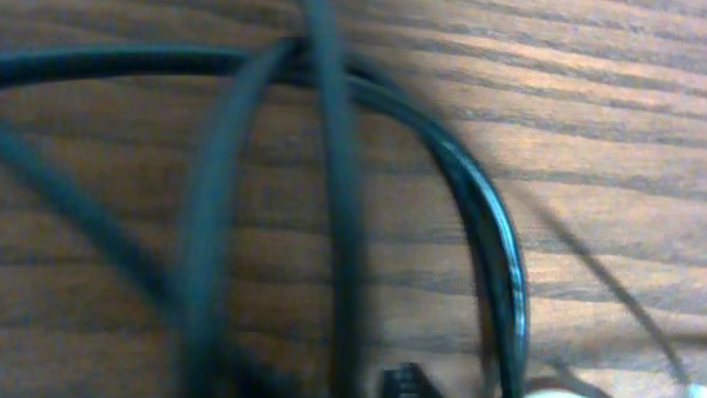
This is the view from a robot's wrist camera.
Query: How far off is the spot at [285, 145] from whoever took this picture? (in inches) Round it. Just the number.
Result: 4
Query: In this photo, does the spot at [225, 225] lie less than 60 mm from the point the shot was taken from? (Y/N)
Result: N
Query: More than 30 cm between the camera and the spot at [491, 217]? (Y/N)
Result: N
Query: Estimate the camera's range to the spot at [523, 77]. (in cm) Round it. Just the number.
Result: 12
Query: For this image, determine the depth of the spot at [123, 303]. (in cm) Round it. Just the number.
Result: 9
